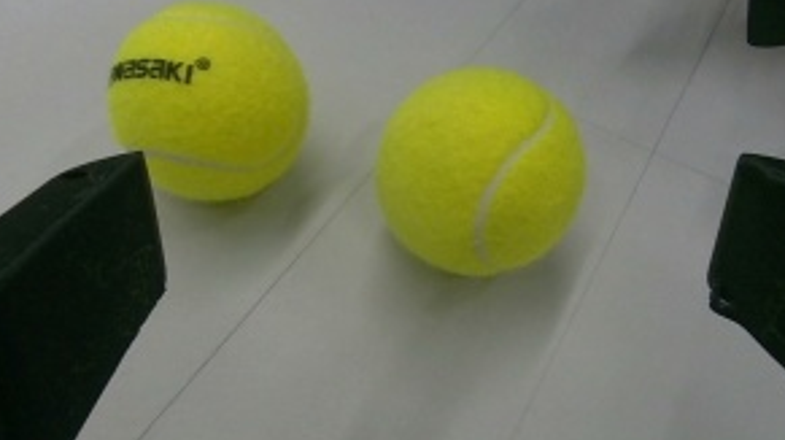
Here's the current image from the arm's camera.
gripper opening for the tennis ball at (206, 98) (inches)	2.4
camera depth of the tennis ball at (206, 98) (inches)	6.8
